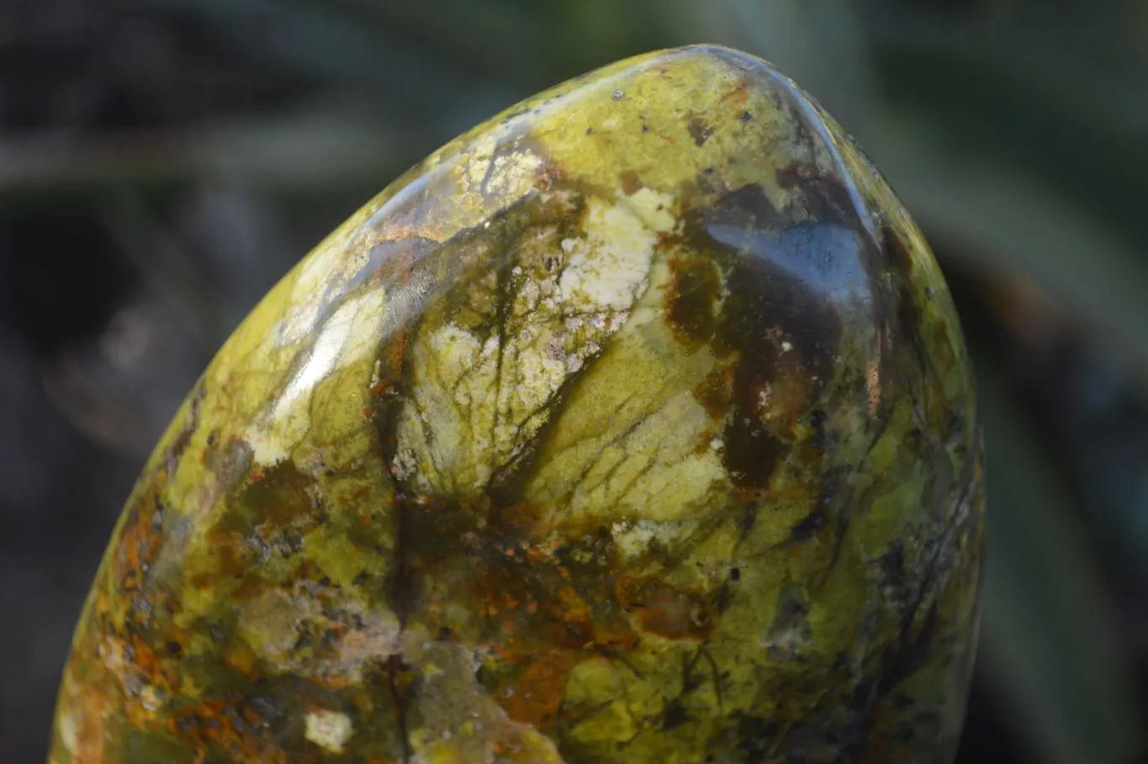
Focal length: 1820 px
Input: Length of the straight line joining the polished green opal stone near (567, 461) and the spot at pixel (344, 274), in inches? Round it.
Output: Estimated: 1 inch.
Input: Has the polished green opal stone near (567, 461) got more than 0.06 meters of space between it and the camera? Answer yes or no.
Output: Yes.
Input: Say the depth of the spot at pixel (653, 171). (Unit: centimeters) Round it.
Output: It's 14 centimeters away.
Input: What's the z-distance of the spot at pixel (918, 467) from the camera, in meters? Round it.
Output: 0.14 meters.
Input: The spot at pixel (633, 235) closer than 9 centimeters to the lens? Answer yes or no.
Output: No.
